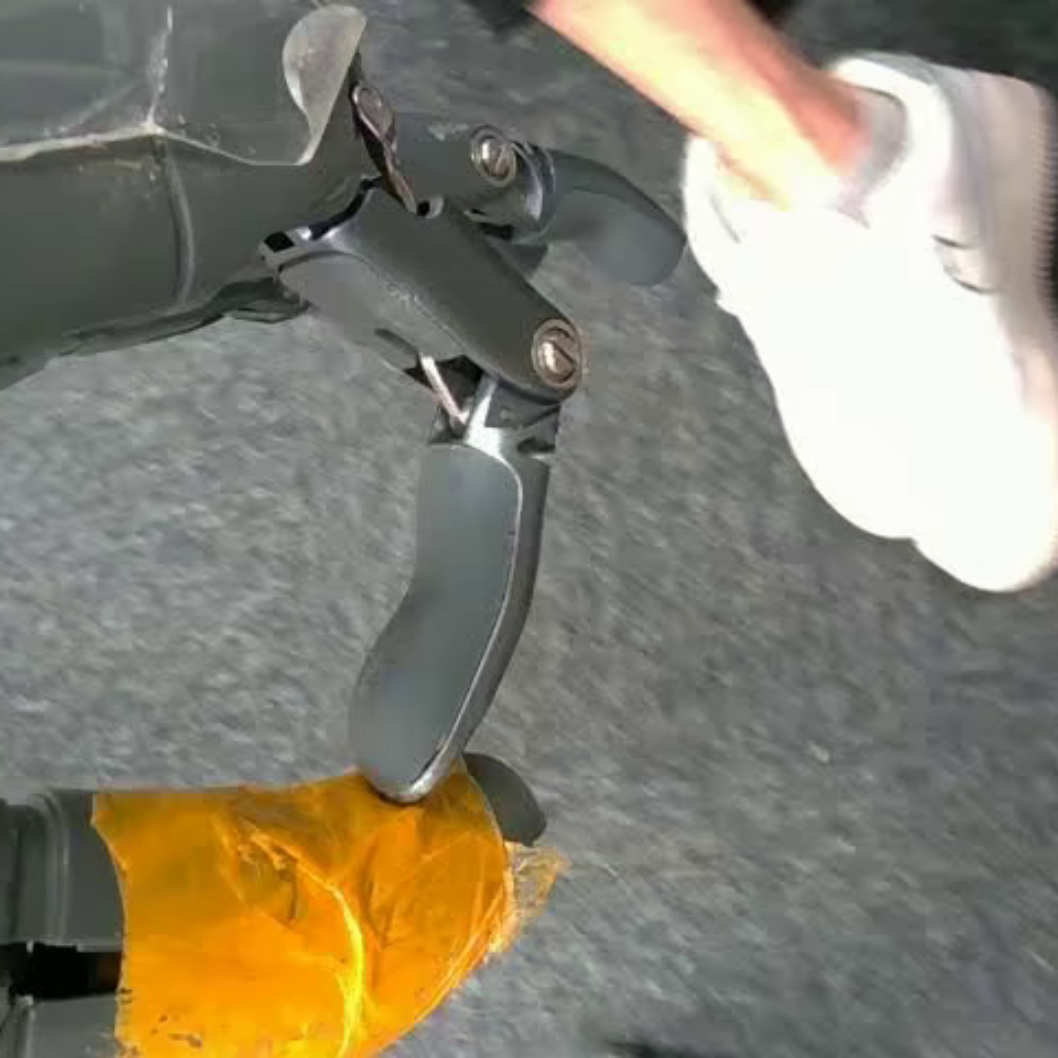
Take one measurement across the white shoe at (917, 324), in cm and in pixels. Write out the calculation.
Actual span ~ 15.6 cm
Opposite edges: (755, 344), (1055, 309)
Span in the image = sqrt((1055 - 755)**2 + (344 - 309)**2) = 302 px
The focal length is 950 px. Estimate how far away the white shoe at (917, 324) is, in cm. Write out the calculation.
Distance = focal length * actual span / span in the image = 950 * 15.6 / 302 = 49.1 cm
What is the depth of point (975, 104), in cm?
47.0
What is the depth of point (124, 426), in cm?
100.4
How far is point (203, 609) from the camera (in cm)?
92.1
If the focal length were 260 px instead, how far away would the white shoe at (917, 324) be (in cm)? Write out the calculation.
Distance = focal length * actual span / span in the image = 260 * 15.6 / 302 = 13.4 cm
